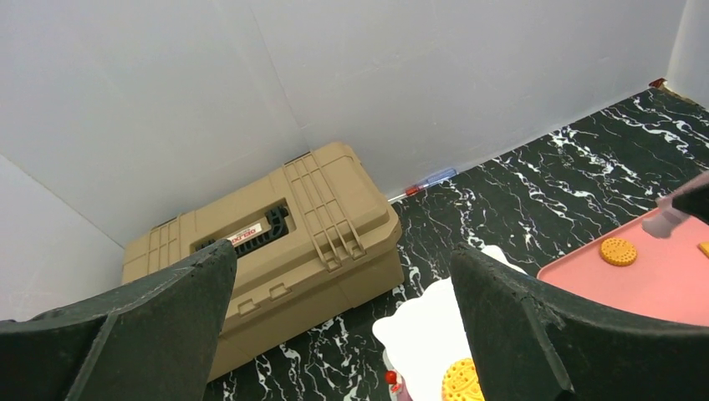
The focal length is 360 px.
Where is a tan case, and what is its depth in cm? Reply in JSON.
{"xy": [326, 265], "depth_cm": 49.7}
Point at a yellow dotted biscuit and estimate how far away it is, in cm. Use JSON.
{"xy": [619, 252], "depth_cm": 56.4}
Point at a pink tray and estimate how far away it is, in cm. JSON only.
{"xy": [658, 287], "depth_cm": 52.3}
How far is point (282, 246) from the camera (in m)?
0.51
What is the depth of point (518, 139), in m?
0.81
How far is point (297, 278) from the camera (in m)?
0.50
